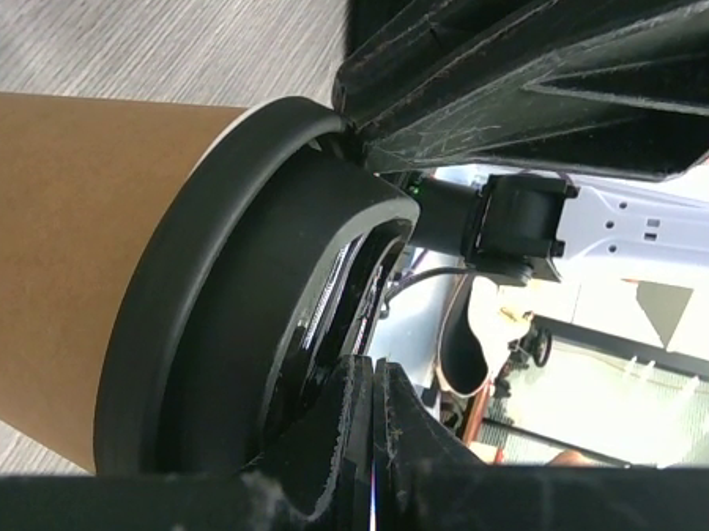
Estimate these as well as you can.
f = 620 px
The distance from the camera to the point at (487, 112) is 12 centimetres.
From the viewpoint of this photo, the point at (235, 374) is 9 centimetres away.
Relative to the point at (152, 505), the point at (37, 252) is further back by 7 centimetres.
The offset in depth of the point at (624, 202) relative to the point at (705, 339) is -374 centimetres.
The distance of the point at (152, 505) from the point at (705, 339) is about 486 centimetres.
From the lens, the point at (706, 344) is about 418 centimetres away.
